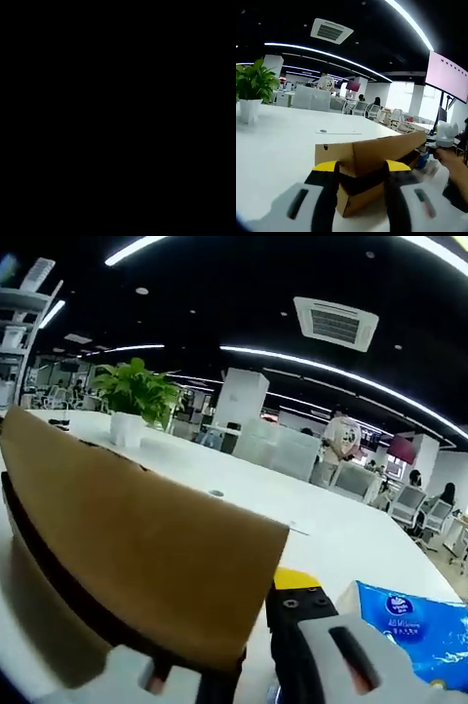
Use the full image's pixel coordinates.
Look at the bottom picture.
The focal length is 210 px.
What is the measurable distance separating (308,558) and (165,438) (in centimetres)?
98.6

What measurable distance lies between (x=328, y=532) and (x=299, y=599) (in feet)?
1.473

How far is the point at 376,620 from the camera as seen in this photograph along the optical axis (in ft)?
0.202

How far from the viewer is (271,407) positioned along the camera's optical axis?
17.813 ft

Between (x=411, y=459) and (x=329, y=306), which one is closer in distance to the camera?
(x=329, y=306)

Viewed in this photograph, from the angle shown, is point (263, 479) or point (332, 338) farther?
point (332, 338)

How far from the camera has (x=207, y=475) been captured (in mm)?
664

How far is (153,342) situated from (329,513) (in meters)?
5.418

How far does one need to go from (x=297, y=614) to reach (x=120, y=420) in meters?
0.775

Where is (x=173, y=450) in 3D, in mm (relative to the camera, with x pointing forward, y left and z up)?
(885, 272, 89)

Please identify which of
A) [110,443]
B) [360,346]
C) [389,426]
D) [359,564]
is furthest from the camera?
[389,426]

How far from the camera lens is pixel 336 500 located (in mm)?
807

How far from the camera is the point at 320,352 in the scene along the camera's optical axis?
288.1cm

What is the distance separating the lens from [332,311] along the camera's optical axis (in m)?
1.550

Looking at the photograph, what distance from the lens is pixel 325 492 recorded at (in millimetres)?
909

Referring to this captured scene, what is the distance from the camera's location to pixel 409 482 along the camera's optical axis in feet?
6.520

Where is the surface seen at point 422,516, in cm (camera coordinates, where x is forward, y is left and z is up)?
(204.9, -282.1, -69.5)
